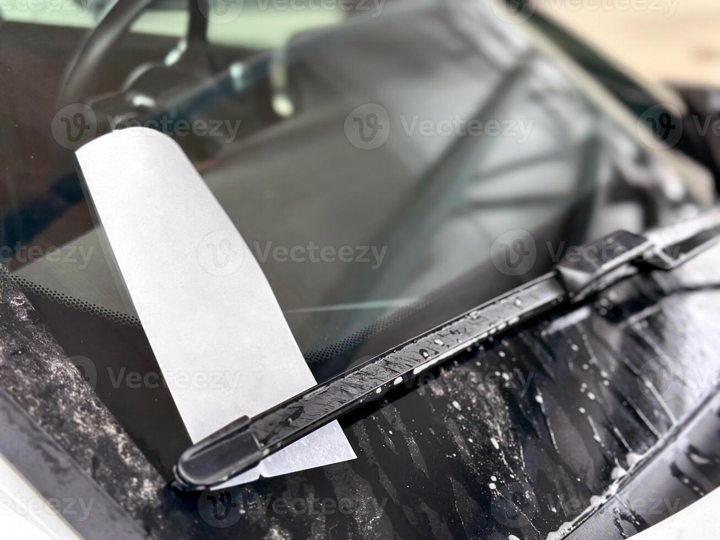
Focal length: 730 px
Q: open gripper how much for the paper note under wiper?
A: The physical width of the paper note under wiper comes out to 8.3 centimeters.
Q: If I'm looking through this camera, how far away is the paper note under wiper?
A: The distance from the camera to the paper note under wiper is 34.2 centimeters.
